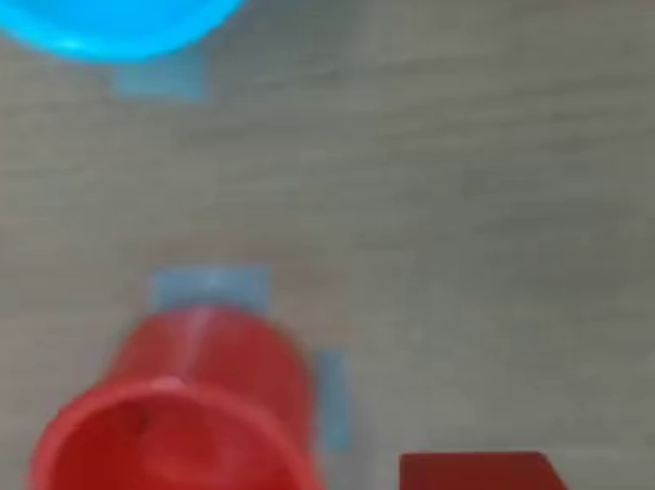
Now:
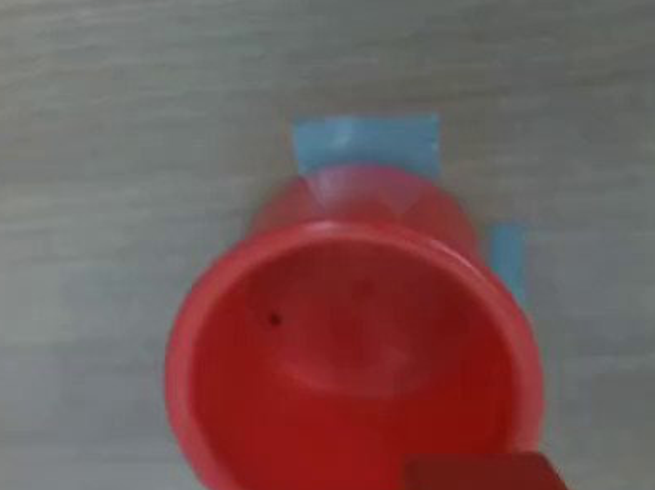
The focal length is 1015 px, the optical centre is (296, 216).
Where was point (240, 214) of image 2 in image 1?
[109, 343]
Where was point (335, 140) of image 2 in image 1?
[185, 287]
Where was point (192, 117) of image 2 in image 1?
[67, 267]
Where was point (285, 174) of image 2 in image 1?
[145, 312]
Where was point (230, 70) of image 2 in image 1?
[97, 231]
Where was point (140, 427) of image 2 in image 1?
out of view
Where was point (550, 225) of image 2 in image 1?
[360, 356]
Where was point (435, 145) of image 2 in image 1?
[265, 292]
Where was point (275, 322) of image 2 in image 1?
[139, 432]
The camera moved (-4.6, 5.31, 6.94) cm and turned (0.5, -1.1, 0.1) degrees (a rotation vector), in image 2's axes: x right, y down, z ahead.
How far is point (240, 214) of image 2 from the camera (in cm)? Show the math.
In image 1: (109, 343)
Lens distortion: small
Without the rotation = (109, 343) rotated by (-0.5, 1.1, -0.1) degrees = (129, 352)
Parallax in y = 352 − 214 = 138 px
Pixels from centre = 352 − 216 = 136 px
Depth = (focal length × move down − pixels from centre × move ahead) / parallax = (1015 × 5.31 − 136 × 6.94) / 138 = (5389.65 − 943.84) / 138 = 4445.81 / 138 = 32.2 cm
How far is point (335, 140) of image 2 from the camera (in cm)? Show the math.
In image 1: (185, 287)
Lens distortion: small
Without the rotation = (185, 287) rotated by (-0.5, 1.1, -0.1) degrees = (205, 296)
Parallax in y = 296 − 140 = 156 px
Pixels from centre = 296 − 216 = 80 px
Depth = (focal length × move down − pixels from centre × move ahead) / parallax = (1015 × 5.31 − 80 × 6.94) / 156 = (5389.65 − 555.2) / 156 = 4834.45 / 156 = 31.0 cm
